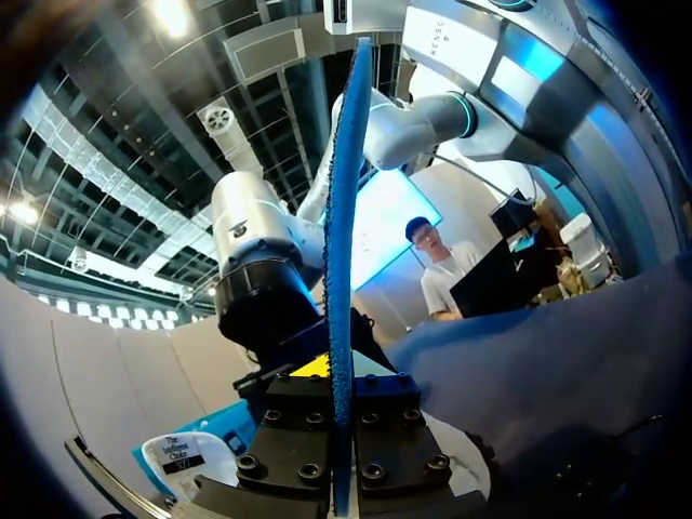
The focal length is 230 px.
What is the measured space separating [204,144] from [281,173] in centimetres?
251.0

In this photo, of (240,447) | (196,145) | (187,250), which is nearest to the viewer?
(240,447)

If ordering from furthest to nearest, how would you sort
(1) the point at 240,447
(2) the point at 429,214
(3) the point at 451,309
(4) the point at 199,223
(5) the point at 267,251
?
1. (4) the point at 199,223
2. (2) the point at 429,214
3. (3) the point at 451,309
4. (1) the point at 240,447
5. (5) the point at 267,251

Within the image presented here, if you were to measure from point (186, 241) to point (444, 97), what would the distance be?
6355 millimetres

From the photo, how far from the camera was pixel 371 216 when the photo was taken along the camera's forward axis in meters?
1.910

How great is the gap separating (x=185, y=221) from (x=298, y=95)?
4.044 m

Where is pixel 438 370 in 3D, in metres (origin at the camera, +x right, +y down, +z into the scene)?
(0.186, 0.209, 0.391)

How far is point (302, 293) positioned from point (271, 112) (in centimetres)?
568.7

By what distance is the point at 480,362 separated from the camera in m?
0.298

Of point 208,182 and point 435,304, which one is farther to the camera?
point 208,182

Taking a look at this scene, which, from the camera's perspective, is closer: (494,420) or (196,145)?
(494,420)

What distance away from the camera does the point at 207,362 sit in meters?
1.994

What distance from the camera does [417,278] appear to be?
2.064 meters

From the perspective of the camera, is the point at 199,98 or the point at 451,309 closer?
the point at 451,309

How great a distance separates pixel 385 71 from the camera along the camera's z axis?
4.194 meters

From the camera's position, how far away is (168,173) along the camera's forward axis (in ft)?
11.660

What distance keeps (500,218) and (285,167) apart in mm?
5550

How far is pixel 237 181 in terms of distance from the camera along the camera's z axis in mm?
281

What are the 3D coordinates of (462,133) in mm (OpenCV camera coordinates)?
(284, -316, 431)

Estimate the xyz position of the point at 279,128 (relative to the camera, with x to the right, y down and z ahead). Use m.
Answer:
(-1.586, -3.334, 4.711)

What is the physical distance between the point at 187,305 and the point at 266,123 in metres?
5.974

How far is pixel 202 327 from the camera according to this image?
2206 mm

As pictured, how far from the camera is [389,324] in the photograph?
2.122 meters
